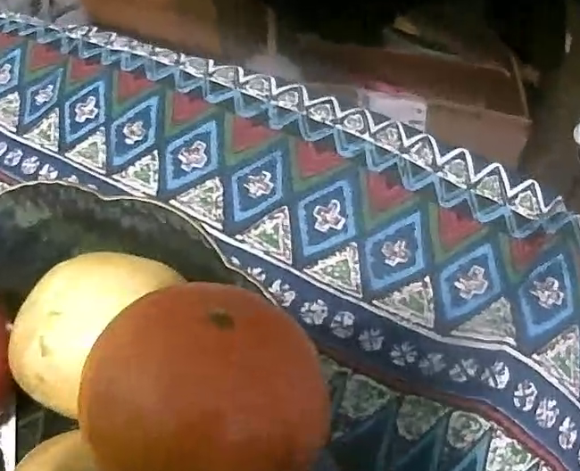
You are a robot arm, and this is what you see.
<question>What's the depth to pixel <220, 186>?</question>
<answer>25.9 cm</answer>
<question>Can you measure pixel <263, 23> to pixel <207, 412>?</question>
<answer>77.0 cm</answer>
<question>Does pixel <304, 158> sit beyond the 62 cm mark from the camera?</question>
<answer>no</answer>
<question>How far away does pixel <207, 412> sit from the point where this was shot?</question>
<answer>11.8 cm</answer>
